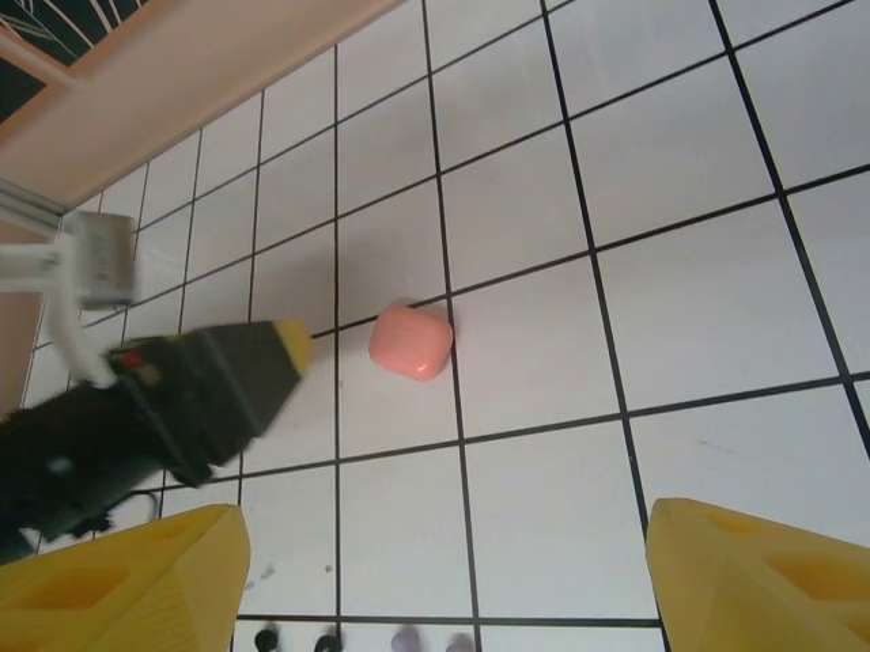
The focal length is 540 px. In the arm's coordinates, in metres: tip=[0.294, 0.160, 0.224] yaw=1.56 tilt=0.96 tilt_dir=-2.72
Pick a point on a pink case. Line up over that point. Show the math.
Pink case: at (409, 340)
Spot straight below the gripper: (670, 536)
Offset right in the image ≈ -0.135 m
Offset up in the image ≈ 0.124 m
Image right, in the arm's axes = (cos(yaw), sin(yaw)) = (cos(1.56), sin(1.56)) = (0.011, 1.000)
Image up, in the arm's axes = (-sin(yaw), cos(yaw)) = (-1.000, 0.011)
Move = offset right × image right + offset up × image up = -0.135 × (0.011, 1.000) + 0.124 × (-1.000, 0.011) = (-0.125, -0.134) m
New position = tip + move = (0.294, 0.160) + (-0.125, -0.134) = (0.169, 0.026) m
Distance to move = √((-0.125)² + (-0.134)²) = 0.183 m
Lined up to begin with (within 0.02 m)? 0.183 ≥ 0.02, so no
